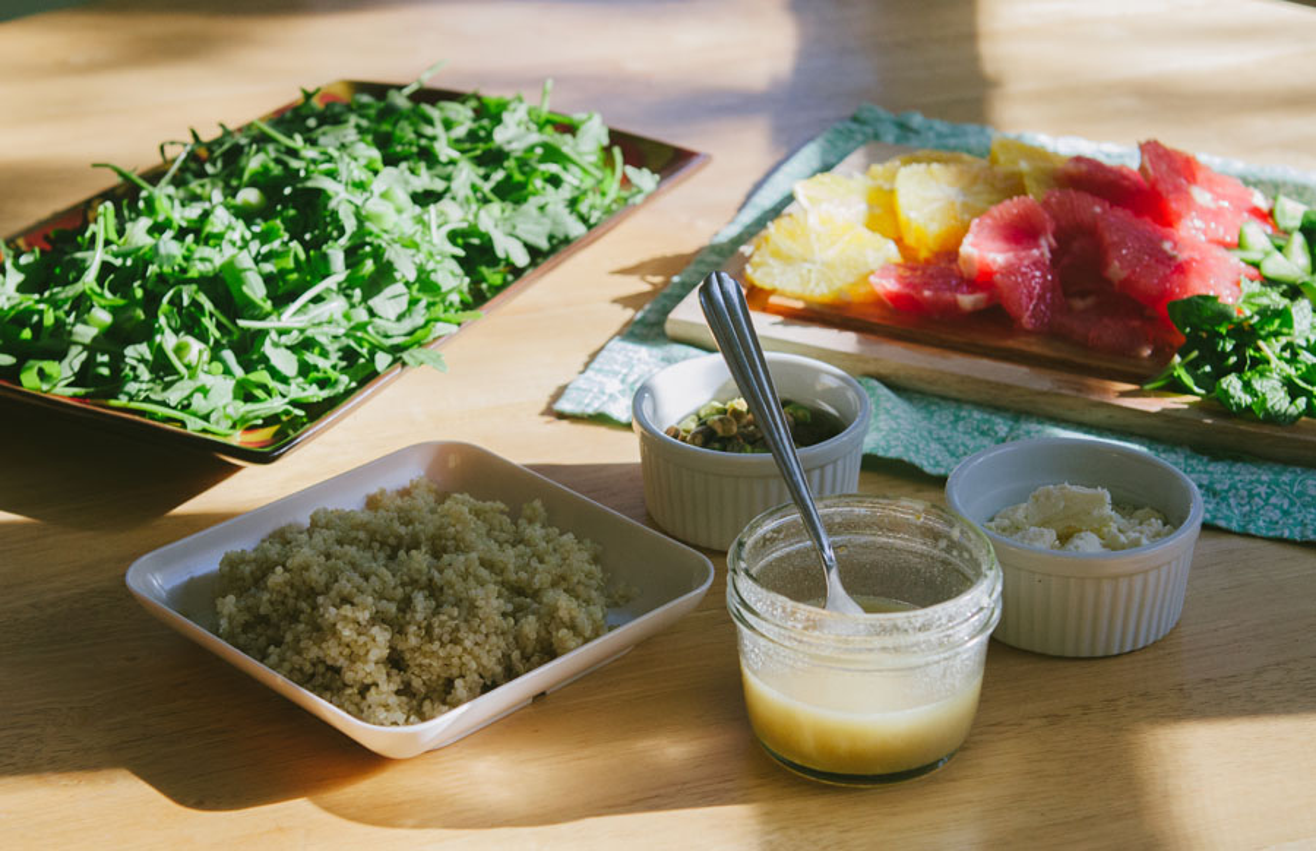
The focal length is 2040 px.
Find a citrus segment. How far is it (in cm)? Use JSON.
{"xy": [818, 258], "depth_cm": 89.5}
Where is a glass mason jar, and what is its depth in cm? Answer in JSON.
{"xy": [873, 654], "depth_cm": 60.0}
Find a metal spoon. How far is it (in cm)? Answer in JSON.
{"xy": [766, 413], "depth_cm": 67.2}
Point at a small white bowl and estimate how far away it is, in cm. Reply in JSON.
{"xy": [1084, 581], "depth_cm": 66.3}
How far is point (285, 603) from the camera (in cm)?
66.3
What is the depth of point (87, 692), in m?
0.676
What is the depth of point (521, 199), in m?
0.982
